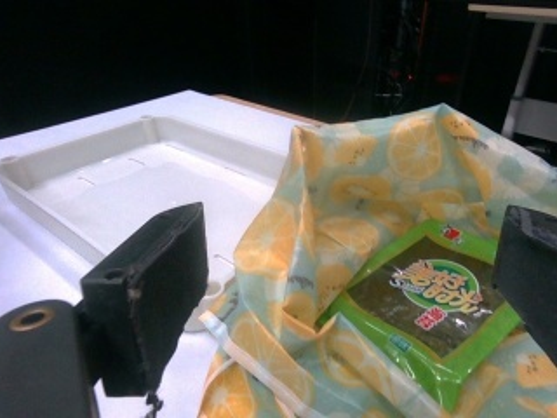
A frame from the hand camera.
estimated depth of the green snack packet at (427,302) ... 23.9 cm.
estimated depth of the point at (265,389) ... 19.7 cm.
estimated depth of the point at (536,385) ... 18.9 cm.
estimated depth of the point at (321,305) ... 23.5 cm.
